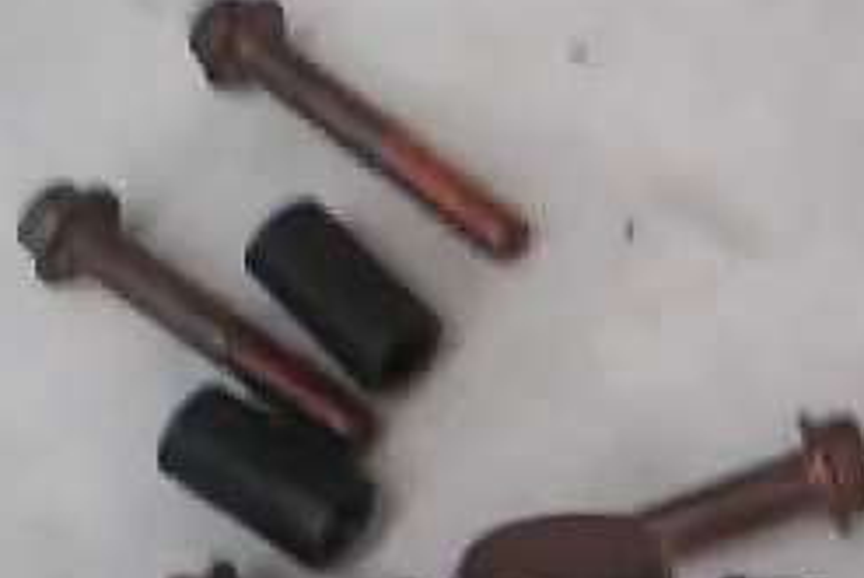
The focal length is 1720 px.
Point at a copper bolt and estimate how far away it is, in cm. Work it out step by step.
Pixel: (243, 43)
Endpoints: (205, 7), (485, 255)
Span in the image = √((485 − 205)² + (255 − 7)²) = 374 px
True span ≈ 6.9 cm
Distance = focal length × true span / span in the image = 1720 × 6.9 / 374 = 31.7 cm
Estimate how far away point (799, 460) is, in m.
0.274
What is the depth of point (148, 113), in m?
0.328
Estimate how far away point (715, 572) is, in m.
0.281
